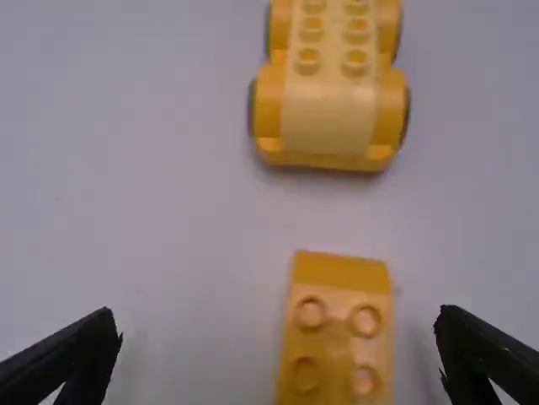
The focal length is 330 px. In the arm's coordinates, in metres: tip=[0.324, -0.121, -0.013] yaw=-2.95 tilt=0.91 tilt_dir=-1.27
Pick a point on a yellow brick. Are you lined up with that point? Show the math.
Yellow brick: pixel (337, 338)
Spot straight below the gripper: (279, 325)
Offset right in the image ≈ 0.017 m
Offset up in the image ≈ -0.003 m
Image right, in the arm's axes = (cos(yaw), sin(yaw)) = (cos(-2.95), sin(-2.95)) = (-0.982, -0.190)
Image up, in the arm's axes = (-sin(yaw), cos(yaw)) = (0.190, -0.982)
Move = offset right · image right + offset up · image up = 0.017 · (-0.982, -0.190) + (-0.003) · (0.190, -0.982) = (-0.017, 0.000) m
Target = tip + move = (0.324, -0.121) + (-0.017, 0.000) = (0.307, -0.121) m
Distance to move = √((-0.017)² + 0.000²) = 0.017 m
Lined up (within 0.02 m)? 0.017 < 0.02, so yes
